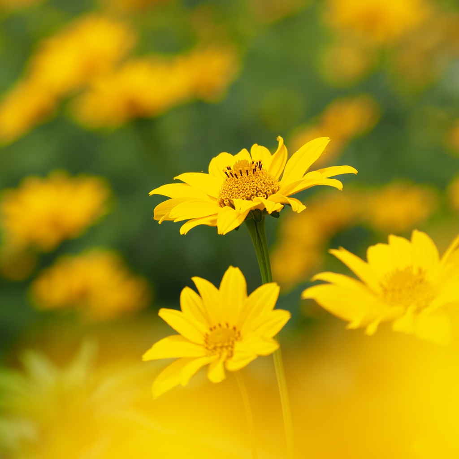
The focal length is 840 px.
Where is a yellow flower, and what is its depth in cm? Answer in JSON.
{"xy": [245, 186], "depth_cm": 27.9}
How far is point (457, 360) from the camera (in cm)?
24.4
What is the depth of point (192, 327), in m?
0.256
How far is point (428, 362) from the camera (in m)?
0.252
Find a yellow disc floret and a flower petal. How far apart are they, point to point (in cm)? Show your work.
Yellow disc floret: pixel (247, 183), depth ≈ 28.0 cm
Flower petal: pixel (174, 348), depth ≈ 24.7 cm
Gap across the image ≈ 5.6 cm
Depth gap = 28.0 − 24.7 = 3.3 cm
Straight-line distance = √(gap across the image² + depth gap²) = √(5.6² + 3.3²) = 6.5 cm
